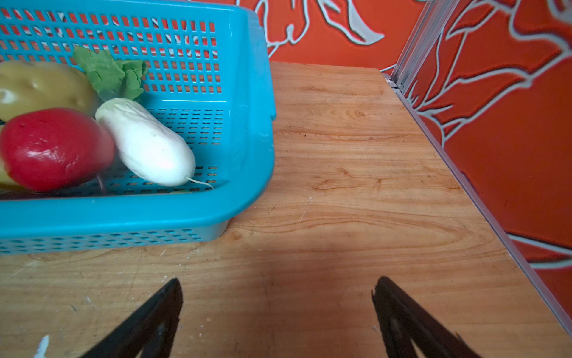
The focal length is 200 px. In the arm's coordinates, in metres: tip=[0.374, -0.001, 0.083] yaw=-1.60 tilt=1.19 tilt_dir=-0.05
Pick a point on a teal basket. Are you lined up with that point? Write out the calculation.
Teal basket: at (199, 45)
Going straight down, the gripper lands at: (271, 313)
Gap right in the image ≈ -0.096 m
Gap up in the image ≈ 0.251 m
Image right, in the arm's axes = (cos(yaw), sin(yaw)) = (cos(-1.60), sin(-1.60)) = (-0.029, -1.000)
Image up, in the arm's axes = (-sin(yaw), cos(yaw)) = (1.000, -0.029)
Move = gap right × image right + gap up × image up = -0.096 × (-0.029, -1.000) + 0.251 × (1.000, -0.029) = (0.254, 0.089) m
Target = tip + move = (0.374, -0.001) + (0.254, 0.089) = (0.628, 0.088) m
Distance to move = √(0.254² + 0.089²) = 0.269 m
Lined up (within 0.02 m)? 0.269 ≥ 0.02, so no
